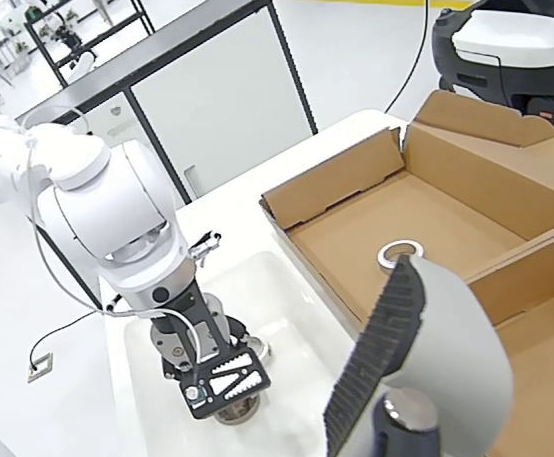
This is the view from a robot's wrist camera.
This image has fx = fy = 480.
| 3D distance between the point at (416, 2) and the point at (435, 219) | 325.0 cm |
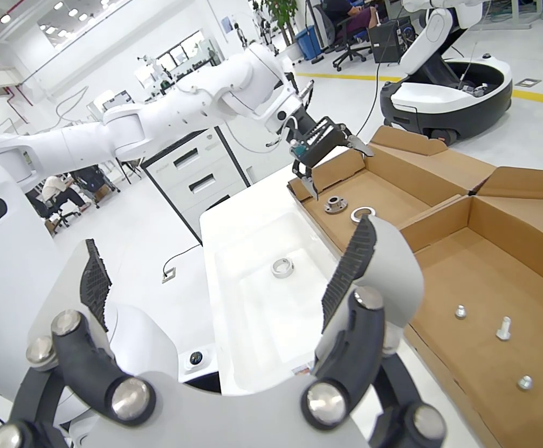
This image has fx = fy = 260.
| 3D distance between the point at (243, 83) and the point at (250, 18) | 653.2 cm |
